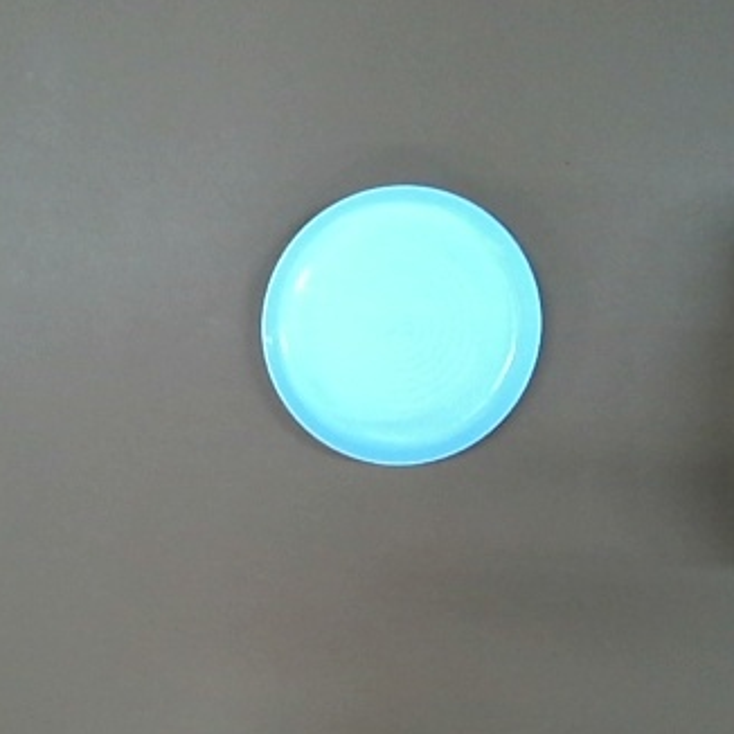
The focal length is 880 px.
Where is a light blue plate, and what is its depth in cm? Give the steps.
Location: (399, 305)
Edges: (262, 326), (541, 326)
Size in the image = 541 - 262 = 279 px
Actual size ≈ 18.7 cm
Depth = focal length × actual size / size in the image = 880 × 18.7 / 279 = 59.0 cm
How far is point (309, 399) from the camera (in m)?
0.61
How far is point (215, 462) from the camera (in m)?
0.63
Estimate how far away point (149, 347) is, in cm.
62.1
